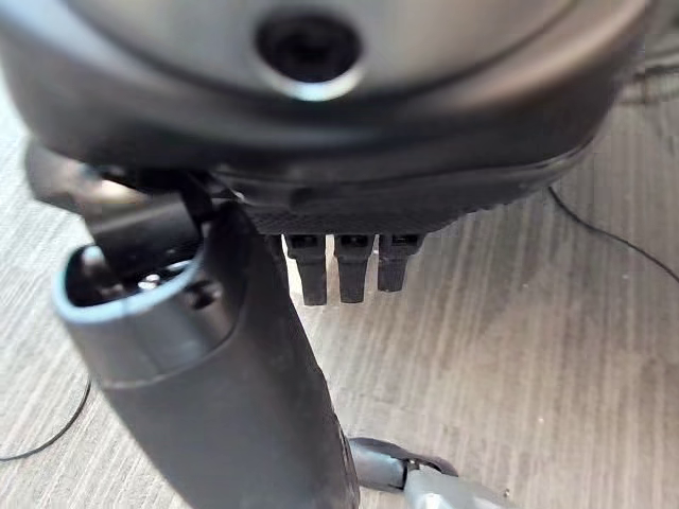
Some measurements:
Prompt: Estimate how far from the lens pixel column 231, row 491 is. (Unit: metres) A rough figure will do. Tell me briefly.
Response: Relative to the camera, pixel column 231, row 491 sits at a depth of 0.07 metres.

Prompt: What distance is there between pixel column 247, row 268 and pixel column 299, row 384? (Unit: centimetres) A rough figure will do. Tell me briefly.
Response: The distance separating pixel column 247, row 268 and pixel column 299, row 384 is roughly 3 centimetres.

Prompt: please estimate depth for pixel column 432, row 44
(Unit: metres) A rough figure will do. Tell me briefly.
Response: The distance between the lens and pixel column 432, row 44 is 0.05 metres.

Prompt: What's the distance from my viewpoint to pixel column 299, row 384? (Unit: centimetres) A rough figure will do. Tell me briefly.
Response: Pixel column 299, row 384 has a depth from the camera of 7 centimetres.

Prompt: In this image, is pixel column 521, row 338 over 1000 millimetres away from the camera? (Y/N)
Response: N

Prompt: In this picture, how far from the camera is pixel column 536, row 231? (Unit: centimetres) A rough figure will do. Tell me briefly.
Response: Pixel column 536, row 231 lies at roughly 66 centimetres from the camera.

